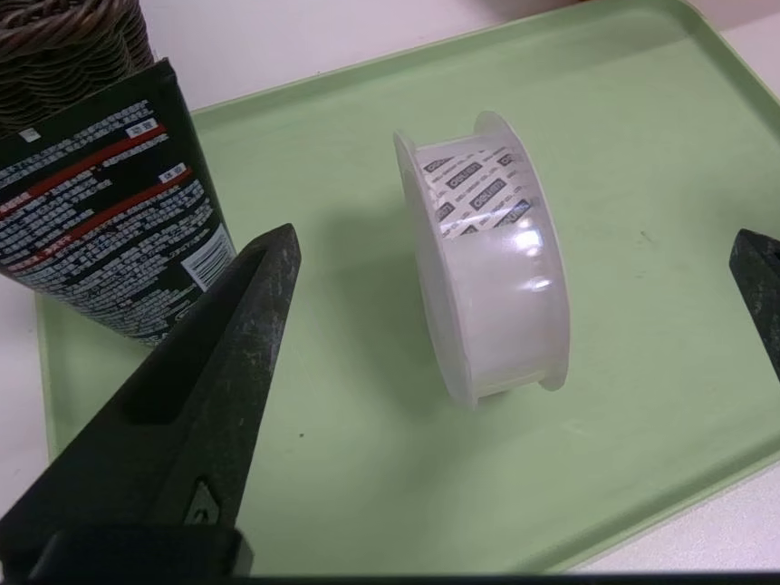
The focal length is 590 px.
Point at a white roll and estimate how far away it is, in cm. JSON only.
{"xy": [486, 267], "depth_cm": 17.1}
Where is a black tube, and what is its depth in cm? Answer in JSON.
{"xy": [82, 222], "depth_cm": 17.3}
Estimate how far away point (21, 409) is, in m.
0.24
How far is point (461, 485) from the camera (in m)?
0.23
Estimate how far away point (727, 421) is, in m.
0.24
